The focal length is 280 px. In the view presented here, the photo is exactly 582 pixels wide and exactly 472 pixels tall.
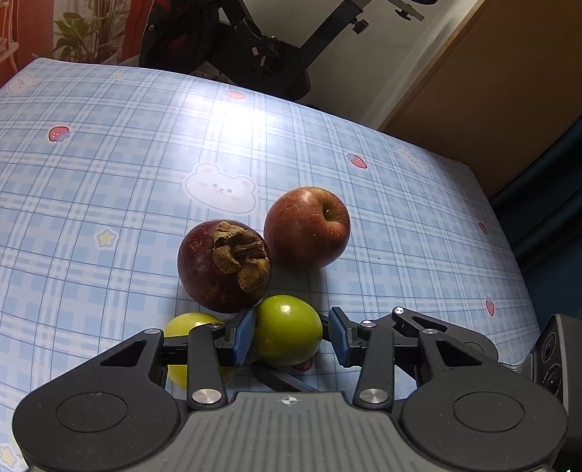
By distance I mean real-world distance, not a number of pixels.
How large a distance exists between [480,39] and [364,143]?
34.4 centimetres

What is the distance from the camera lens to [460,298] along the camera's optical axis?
0.962 feet

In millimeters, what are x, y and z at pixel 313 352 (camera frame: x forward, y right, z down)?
(154, 13, 67)

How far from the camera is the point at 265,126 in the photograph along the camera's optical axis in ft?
1.035

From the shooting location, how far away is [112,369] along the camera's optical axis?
0.200ft

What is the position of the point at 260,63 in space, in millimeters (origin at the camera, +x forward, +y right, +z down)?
(772, -93, -543)

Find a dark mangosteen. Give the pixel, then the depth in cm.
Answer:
[224, 266], 14.9 cm

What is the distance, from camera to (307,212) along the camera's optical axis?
0.187 meters

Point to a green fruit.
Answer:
(287, 330)

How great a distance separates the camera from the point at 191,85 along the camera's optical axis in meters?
0.313

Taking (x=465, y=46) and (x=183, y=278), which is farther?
(x=465, y=46)

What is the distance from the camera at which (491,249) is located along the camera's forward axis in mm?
392

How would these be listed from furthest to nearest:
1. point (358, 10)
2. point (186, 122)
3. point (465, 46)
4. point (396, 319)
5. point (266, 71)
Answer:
point (266, 71) > point (358, 10) > point (465, 46) > point (186, 122) > point (396, 319)

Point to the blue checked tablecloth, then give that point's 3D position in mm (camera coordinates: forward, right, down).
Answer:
(106,160), at (211, -166, -70)

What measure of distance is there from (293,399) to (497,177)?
69.7 cm

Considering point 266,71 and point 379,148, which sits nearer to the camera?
point 379,148

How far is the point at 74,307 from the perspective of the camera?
14.5 centimetres

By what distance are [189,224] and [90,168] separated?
0.111 metres

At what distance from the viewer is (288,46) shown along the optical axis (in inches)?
29.81

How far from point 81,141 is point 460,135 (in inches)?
25.56

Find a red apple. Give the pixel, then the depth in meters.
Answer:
(307, 228), 0.187 meters
